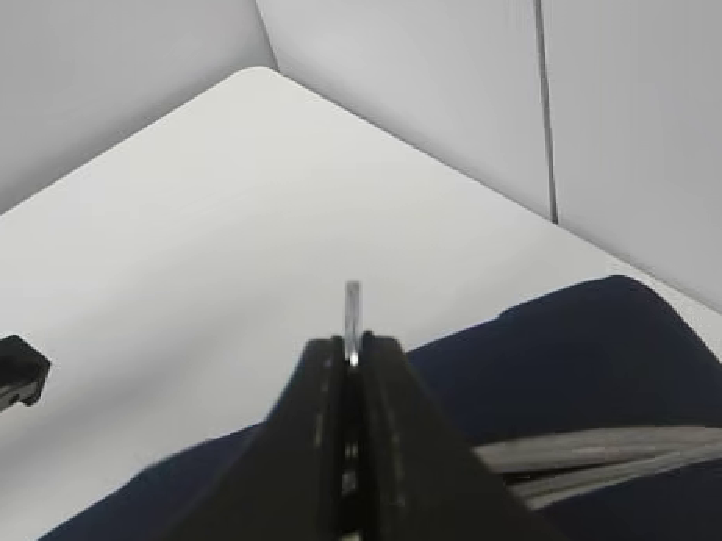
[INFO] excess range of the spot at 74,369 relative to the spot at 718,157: 17.6 centimetres
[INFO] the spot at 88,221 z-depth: 69.9 centimetres
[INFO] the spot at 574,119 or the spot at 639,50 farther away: the spot at 574,119
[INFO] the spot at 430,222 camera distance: 58.2 centimetres
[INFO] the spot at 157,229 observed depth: 66.5 centimetres
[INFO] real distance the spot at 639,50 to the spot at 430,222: 22.5 centimetres
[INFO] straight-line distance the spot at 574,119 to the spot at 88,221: 44.8 centimetres
